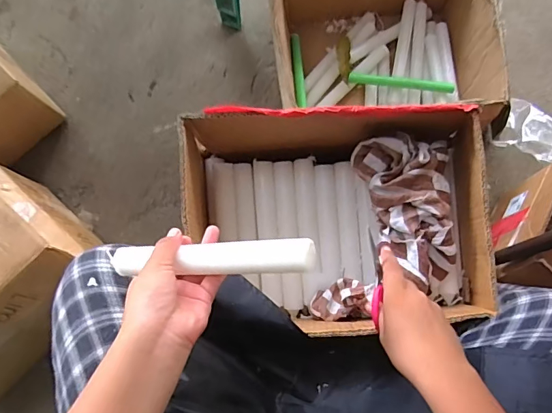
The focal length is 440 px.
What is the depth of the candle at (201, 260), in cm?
40.8
